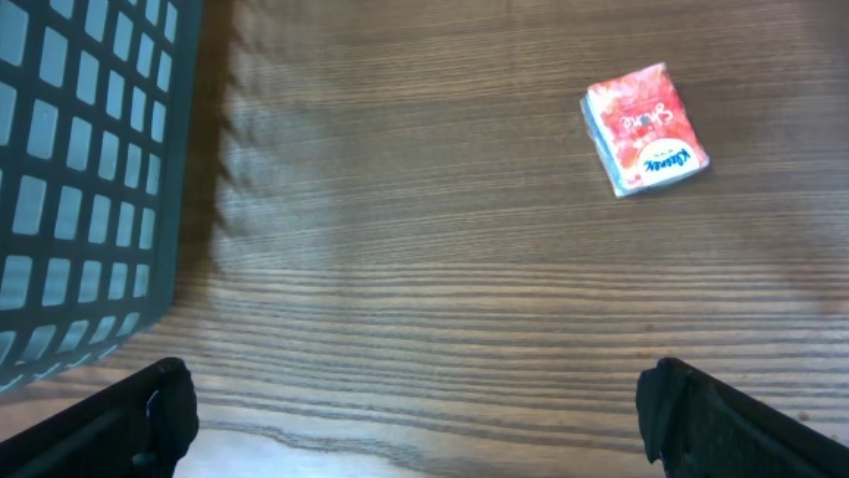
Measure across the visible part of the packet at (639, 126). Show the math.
True size ≈ 7.4 cm
Edges: (619, 78), (665, 185)
Size in the image = √((665 − 619)² + (185 − 78)²) = 116 px
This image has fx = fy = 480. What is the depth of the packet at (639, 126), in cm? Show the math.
Distance from the camera = focal length × true size / size in the image = 480 × 7.4 / 116 = 30.6 cm
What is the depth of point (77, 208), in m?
0.25
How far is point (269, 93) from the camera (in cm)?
37.0
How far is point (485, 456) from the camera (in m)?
0.31
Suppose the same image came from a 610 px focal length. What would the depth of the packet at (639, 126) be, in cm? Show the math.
Distance from the camera = focal length × true size / size in the image = 610 × 7.4 / 116 = 38.9 cm
